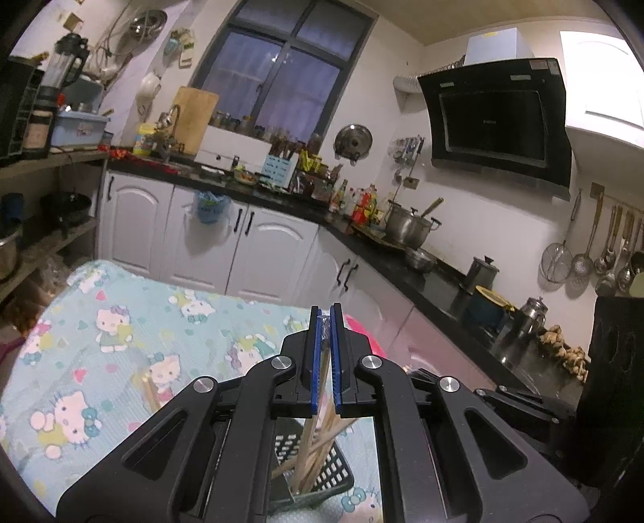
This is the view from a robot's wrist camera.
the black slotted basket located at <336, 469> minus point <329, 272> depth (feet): -3
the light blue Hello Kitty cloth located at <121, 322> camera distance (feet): 1
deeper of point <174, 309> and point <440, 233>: point <440, 233>
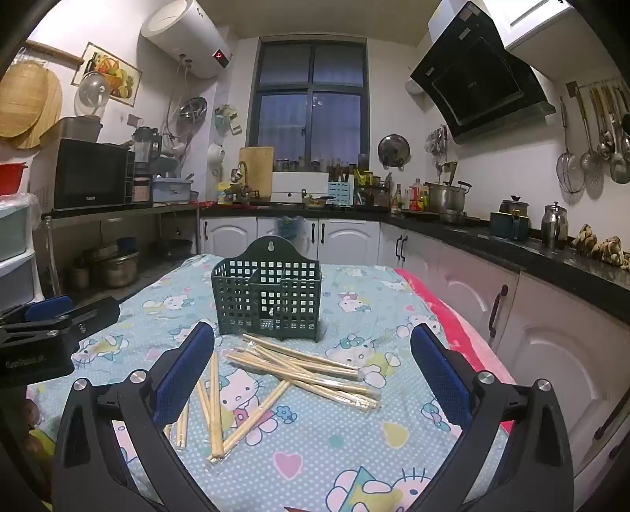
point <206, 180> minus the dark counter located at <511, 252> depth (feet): 5
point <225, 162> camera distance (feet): 7
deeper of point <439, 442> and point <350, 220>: point <350, 220>
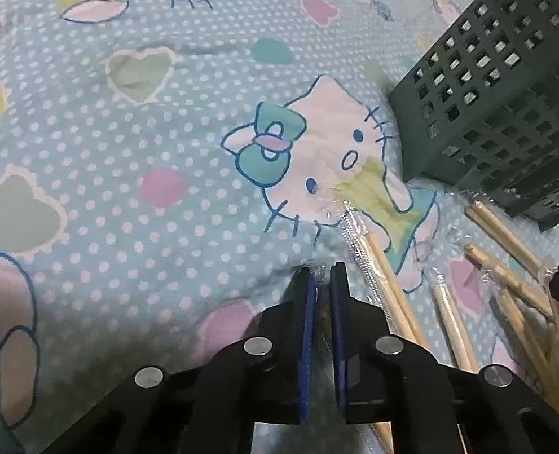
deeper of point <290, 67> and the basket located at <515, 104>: point <290, 67>
